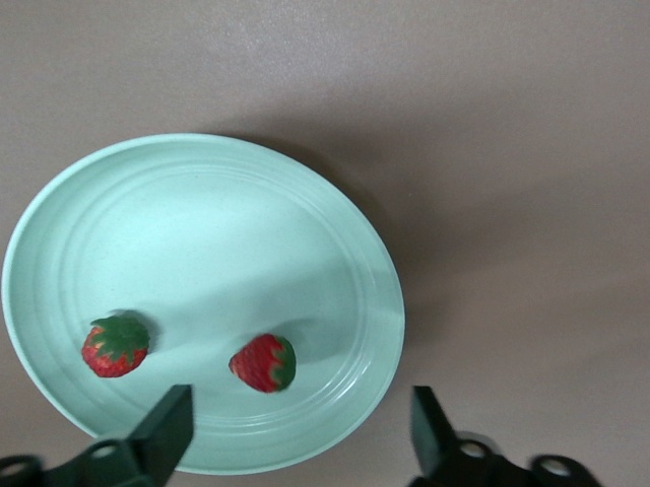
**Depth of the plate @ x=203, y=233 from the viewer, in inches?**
7.9 in

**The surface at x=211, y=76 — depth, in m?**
0.178 m

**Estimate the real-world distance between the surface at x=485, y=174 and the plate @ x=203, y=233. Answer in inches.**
5.8 in

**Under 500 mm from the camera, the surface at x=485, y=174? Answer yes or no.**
Yes

